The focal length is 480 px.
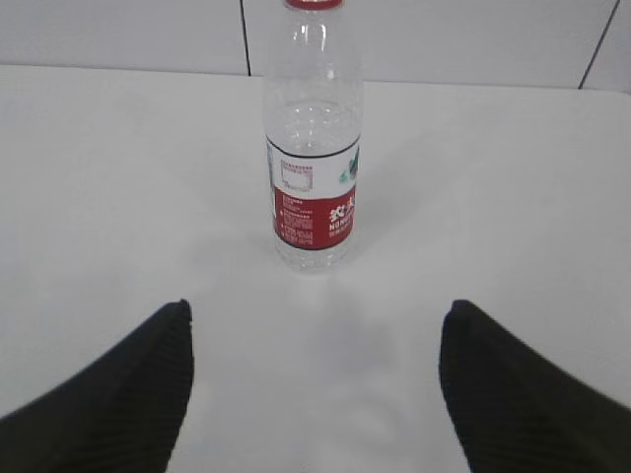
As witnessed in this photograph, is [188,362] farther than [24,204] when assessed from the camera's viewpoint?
No

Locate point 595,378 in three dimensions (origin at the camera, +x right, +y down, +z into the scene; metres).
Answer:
(0.182, 0.105, 0.321)

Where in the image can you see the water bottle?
(313, 138)

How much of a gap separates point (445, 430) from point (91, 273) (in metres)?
0.29

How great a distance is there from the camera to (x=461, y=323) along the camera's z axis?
105 mm

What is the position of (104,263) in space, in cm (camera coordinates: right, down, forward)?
(-17.6, 3.7, 39.9)

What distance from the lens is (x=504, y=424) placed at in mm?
86

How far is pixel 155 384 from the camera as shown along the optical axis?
9.5cm

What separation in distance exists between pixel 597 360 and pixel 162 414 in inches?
12.79

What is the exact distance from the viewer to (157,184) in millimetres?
465

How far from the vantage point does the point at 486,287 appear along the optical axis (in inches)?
14.75

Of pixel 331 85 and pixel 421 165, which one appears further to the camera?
pixel 421 165

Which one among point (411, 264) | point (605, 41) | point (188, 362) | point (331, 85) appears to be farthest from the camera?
point (605, 41)

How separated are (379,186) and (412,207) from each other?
0.130ft

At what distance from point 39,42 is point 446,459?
649 mm

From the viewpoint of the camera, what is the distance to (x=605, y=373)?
1.062 ft

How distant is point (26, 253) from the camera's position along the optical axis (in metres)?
0.41

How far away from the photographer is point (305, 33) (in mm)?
254
